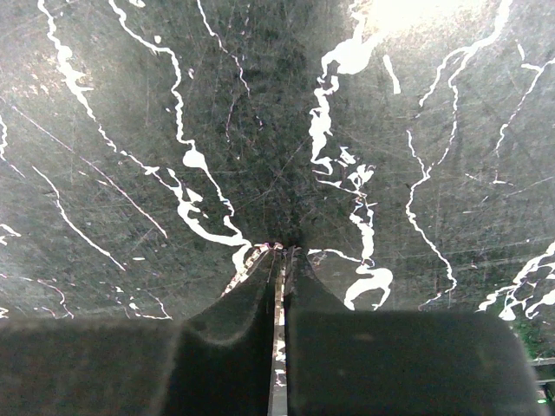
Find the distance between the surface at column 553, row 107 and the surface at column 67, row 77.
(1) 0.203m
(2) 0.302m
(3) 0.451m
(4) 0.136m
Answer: (4) 0.136m
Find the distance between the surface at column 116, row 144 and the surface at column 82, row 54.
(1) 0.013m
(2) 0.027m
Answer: (2) 0.027m
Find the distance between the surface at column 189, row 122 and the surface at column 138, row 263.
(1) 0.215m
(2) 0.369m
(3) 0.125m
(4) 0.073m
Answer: (4) 0.073m
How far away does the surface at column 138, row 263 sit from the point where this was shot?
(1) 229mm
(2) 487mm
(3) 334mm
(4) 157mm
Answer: (4) 157mm
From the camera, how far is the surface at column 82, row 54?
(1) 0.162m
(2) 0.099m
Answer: (2) 0.099m
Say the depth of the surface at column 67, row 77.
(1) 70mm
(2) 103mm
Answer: (2) 103mm
